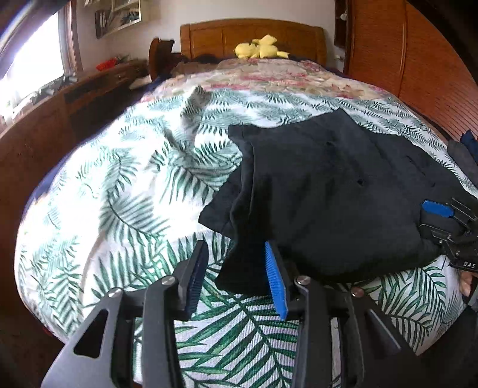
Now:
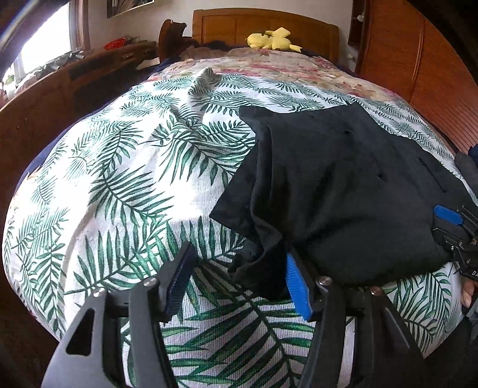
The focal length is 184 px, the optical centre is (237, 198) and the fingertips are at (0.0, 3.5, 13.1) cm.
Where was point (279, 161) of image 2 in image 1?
[262, 175]
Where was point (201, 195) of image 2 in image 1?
[194, 214]
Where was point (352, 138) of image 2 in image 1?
[334, 147]
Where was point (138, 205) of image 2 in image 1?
[142, 227]
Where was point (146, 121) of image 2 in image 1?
[143, 147]
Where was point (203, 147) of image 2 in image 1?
[195, 171]
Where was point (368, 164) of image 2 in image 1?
[351, 170]
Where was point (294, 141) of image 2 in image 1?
[278, 156]
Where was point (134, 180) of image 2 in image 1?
[137, 205]
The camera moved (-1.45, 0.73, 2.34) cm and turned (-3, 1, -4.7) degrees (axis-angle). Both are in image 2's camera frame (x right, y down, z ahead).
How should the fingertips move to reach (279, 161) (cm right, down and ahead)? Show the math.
Match in image 1: (262, 175)
Lens distortion: too large to triangulate
Estimated depth ~ 13.8 cm
Right of the camera ~ 3.3 cm
Down from the camera ~ -2.9 cm
From the fingertips = (right, down, depth) - fingertips = (3.3, -2.9, 13.8) - (0.0, 3.5, 13.1) = (3.3, -6.4, 0.7) cm
If I closed now, would that point be between the fingertips? no
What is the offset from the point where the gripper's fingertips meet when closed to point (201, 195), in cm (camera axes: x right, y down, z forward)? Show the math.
Match in image 1: (194, 214)
Lens distortion: small
Corrected for the turn = (194, 214) rotated by (3, -1, 4.7) degrees = (190, 201)
Shift in x = 190 - 201 = -11 px
Pixels from centre = 190 - 237 = -47 px
Depth = (focal length * move right - pixels from centre * move ahead) / shift = (184 * (-1.45) - (-47) * 2.34) / (-11) = (-266.8 - (-109.98)) / (-11) = -156.82 / (-11) = 14.3 cm
Right of the camera = (x - centre x) * depth / focal length = (201 - 237) * 14.3 / 184 = -2.8 cm
Down from the camera = (y - centre y) * depth / focal length = (195 - 198) * 14.3 / 184 = -0.2 cm
From the fingertips = (right, down, depth) - fingertips = (-2.8, -0.2, 14.3) - (0.0, 3.5, 13.1) = (-2.8, -3.7, 1.2) cm
If I closed now, would that point be between the fingertips? no
